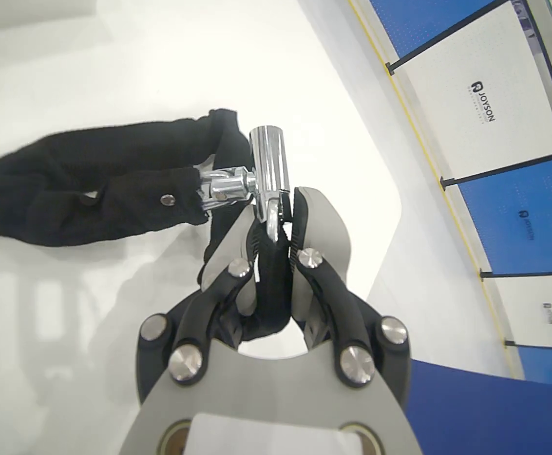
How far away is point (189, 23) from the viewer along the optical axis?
189mm

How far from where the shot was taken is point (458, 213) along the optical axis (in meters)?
2.832

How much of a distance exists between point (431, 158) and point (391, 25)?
1500mm

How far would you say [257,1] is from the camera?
9.86 inches

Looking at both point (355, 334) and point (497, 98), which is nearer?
point (355, 334)

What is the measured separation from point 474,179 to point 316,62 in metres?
3.090

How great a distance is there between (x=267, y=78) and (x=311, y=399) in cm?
28.3

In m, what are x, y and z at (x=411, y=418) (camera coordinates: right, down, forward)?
(0.193, 0.270, 0.334)

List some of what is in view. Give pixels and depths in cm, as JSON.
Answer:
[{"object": "lock", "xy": [270, 163], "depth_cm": 11.2}]

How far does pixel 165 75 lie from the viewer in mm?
171

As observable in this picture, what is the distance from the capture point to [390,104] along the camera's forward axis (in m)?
2.167

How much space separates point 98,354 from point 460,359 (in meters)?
3.107

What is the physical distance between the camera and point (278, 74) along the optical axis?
0.258m

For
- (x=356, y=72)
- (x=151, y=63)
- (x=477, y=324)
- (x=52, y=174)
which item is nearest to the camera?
(x=52, y=174)

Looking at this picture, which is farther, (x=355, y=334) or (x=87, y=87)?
(x=87, y=87)

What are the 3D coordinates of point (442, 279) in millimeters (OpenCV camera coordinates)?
(1606, 490, 2257)

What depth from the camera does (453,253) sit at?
8.597ft

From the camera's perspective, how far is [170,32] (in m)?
0.176
